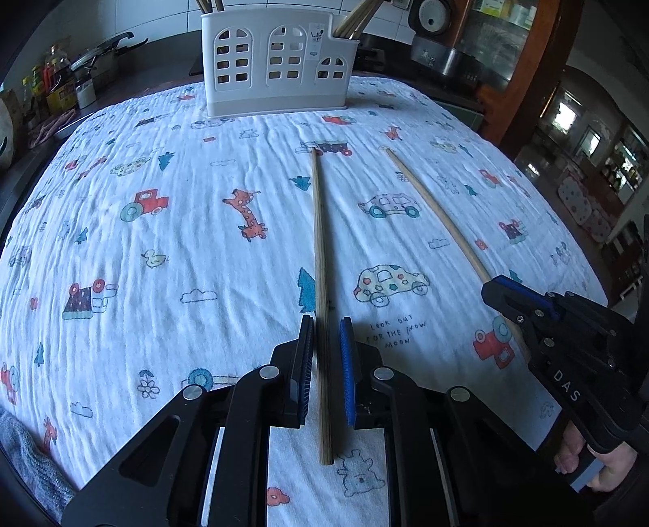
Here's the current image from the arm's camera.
**I want to know how far the surface at (360, 427) is from the cloth at (162, 251). [cm] Use a full sentence.**
The real-world distance between the surface at (360, 427) and the cloth at (162, 251) is approximately 14.9 cm.

**If I drew a straight line from the darker chopstick at (321, 260) to the lighter chopstick at (443, 217), how long would it be, in cm? Use a full sentence.**
Between the darker chopstick at (321, 260) and the lighter chopstick at (443, 217), the distance is 11.6 cm.

**Give me the depth of the darker chopstick at (321, 260). [cm] Use a full sentence.**
The darker chopstick at (321, 260) lies at roughly 14.8 cm from the camera.

